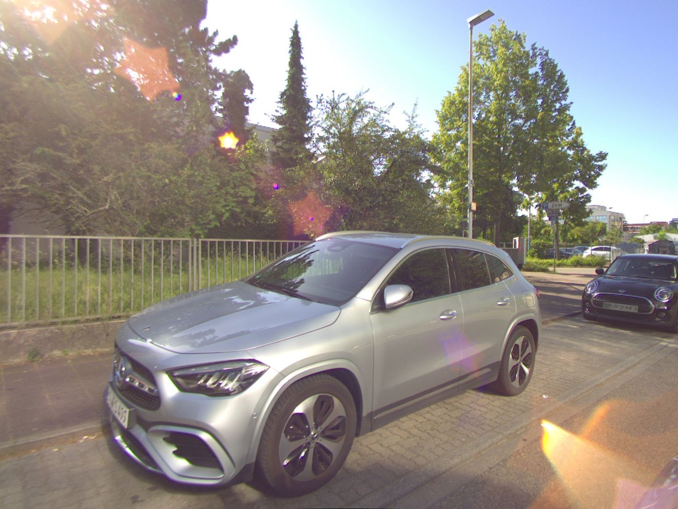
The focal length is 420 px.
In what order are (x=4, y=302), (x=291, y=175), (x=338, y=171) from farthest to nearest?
(x=291, y=175) → (x=338, y=171) → (x=4, y=302)

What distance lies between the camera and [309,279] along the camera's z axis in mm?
4505

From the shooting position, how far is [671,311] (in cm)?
778

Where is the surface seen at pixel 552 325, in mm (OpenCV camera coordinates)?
(4117, 1320, 8014)

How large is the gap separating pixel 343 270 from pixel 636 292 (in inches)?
260

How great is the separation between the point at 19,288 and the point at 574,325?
915 centimetres

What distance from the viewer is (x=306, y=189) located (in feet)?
40.3

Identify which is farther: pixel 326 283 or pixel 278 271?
pixel 326 283

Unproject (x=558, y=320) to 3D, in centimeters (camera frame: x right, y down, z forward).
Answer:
(456, 130, 864)

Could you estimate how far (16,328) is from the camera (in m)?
4.95

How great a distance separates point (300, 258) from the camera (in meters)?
4.28

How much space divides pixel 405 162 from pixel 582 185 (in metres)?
20.9

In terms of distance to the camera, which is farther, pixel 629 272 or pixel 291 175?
pixel 291 175

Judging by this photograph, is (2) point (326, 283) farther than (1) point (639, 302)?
No

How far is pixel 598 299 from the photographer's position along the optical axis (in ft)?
27.8

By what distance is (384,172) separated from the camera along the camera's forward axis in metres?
12.8

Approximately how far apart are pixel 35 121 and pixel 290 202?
22.4ft

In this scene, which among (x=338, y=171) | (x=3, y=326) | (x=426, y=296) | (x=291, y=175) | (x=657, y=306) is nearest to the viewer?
(x=426, y=296)

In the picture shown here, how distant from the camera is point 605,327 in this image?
8.02 meters

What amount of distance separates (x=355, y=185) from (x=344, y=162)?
790mm

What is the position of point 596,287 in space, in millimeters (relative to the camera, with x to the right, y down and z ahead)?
(5400, 673, 8700)

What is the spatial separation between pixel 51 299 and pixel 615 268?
1071 cm

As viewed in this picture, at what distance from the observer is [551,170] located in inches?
831
